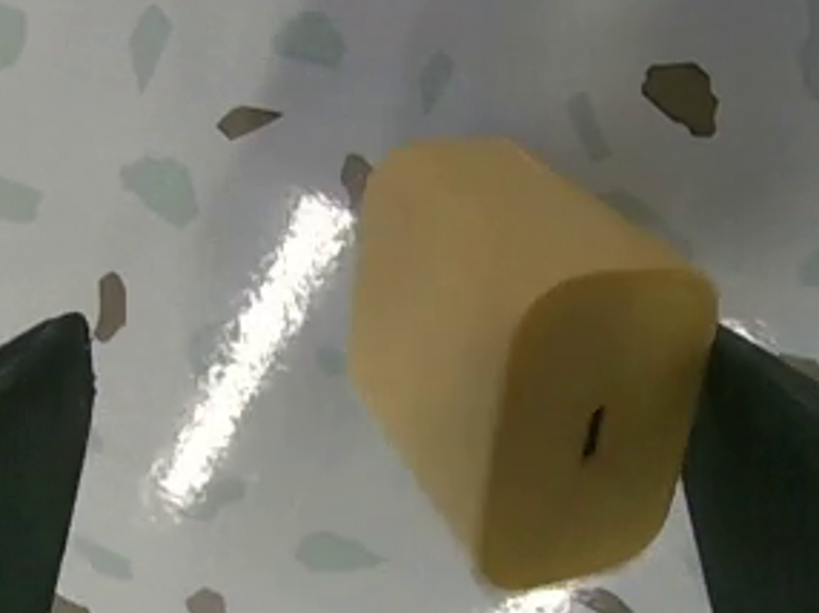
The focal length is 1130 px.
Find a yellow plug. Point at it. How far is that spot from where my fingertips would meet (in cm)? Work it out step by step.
Where the fingertips would meet: at (378, 348), depth: about 14.9 cm
Yellow plug: at (534, 356), depth: about 12.4 cm
Forward = object depth - fingertip depth = 12.4 - 14.9 = -2.5 cm
Right of the fingertips: about 1.7 cm
Down from the fingertips: about -0.2 cm
Straight-line distance = sqrt(forward^2 + right^2 + down^2) = sqrt((-2.5)^2 + 1.7^2 + (-0.2)^2) = 3.0 cm
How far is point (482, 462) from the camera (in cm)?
12.9
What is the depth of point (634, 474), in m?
0.136
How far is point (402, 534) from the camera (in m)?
0.198
